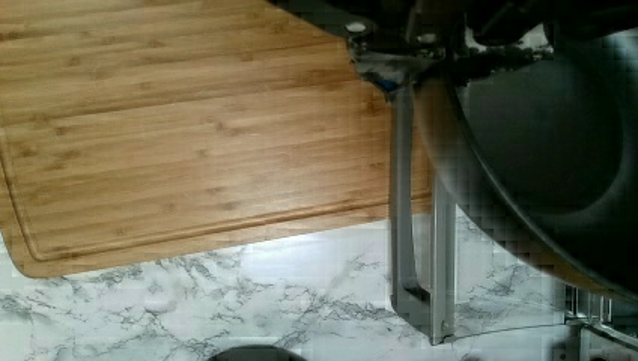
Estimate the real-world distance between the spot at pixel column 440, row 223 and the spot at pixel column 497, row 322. 16.2 cm
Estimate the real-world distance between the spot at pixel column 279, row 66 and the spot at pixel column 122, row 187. 17.7 cm
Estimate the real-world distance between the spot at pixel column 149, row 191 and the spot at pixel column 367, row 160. 20.0 cm
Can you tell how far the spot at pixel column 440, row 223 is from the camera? 38.1 cm
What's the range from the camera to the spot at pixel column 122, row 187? 41.2 cm
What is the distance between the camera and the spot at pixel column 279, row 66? 42.8 cm
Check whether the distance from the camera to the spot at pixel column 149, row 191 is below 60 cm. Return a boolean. True
